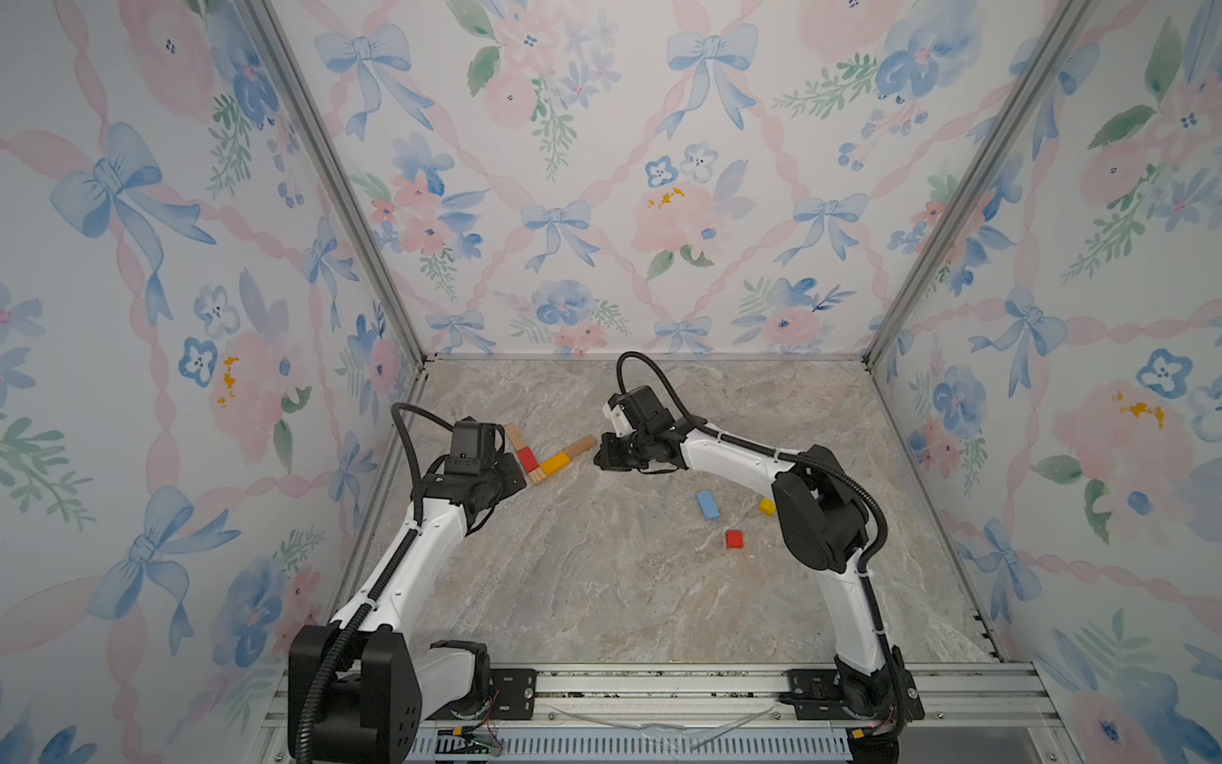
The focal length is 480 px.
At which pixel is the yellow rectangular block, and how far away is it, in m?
(556, 463), 1.027 m
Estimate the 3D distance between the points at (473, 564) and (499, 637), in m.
0.145
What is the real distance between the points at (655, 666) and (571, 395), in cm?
61.3
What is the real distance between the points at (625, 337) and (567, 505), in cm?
47.5
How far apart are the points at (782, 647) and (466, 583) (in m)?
0.568
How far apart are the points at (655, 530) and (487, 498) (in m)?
0.404
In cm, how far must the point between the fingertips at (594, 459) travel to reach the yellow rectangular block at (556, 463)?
10.9
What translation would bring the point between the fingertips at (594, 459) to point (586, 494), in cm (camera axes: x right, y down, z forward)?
-1.7, 7.5, 2.8
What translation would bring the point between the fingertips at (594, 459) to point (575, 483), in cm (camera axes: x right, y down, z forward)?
-4.3, 5.5, 4.4
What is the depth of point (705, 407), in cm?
113.9
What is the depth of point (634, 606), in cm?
84.9
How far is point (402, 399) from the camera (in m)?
1.210
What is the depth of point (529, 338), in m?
1.229
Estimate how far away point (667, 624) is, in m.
0.830
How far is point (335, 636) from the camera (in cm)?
41.6
